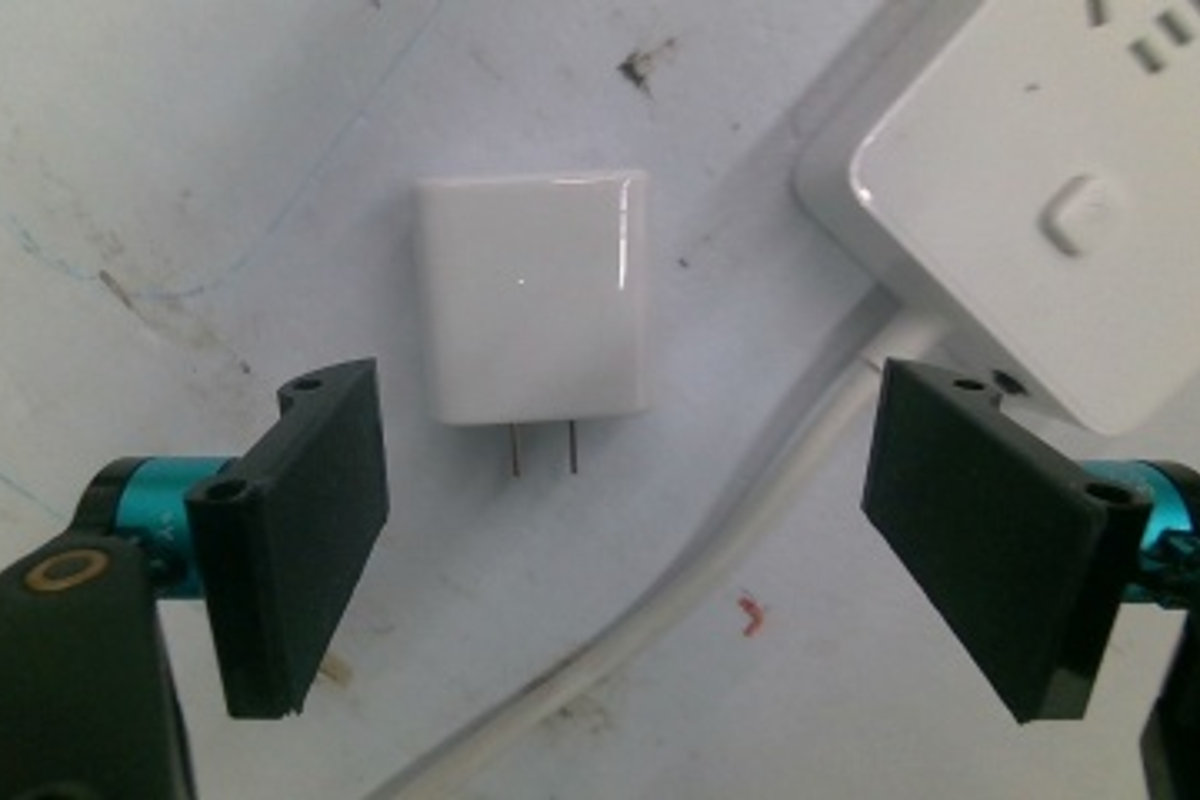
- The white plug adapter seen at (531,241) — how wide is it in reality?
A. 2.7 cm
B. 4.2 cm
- B
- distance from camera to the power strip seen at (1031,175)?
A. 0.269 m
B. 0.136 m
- B
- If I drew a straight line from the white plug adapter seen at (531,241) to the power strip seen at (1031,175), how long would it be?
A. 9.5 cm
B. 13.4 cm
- A
